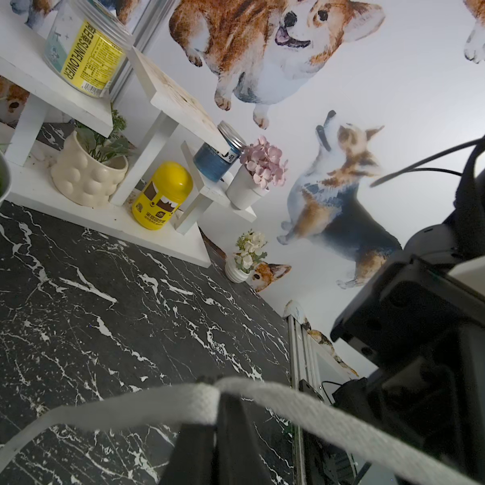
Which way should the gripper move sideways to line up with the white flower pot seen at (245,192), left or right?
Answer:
right
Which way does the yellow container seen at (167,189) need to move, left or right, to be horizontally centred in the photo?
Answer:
right
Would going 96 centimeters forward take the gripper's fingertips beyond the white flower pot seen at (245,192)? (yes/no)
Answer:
yes
